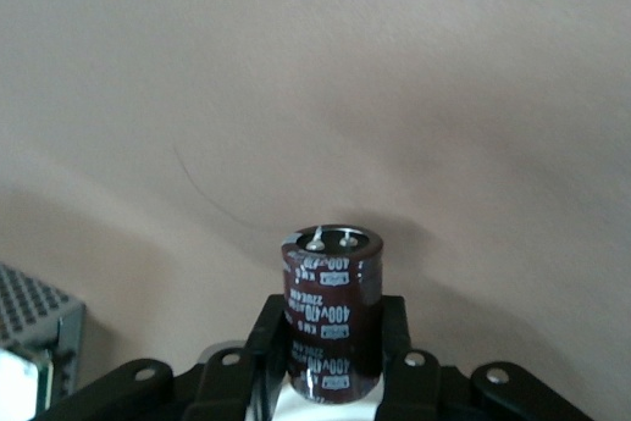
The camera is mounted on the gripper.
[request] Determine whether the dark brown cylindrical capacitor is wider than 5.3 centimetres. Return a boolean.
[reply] false
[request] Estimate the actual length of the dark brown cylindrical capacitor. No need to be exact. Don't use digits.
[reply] five centimetres
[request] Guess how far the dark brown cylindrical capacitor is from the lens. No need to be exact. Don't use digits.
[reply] thirteen centimetres
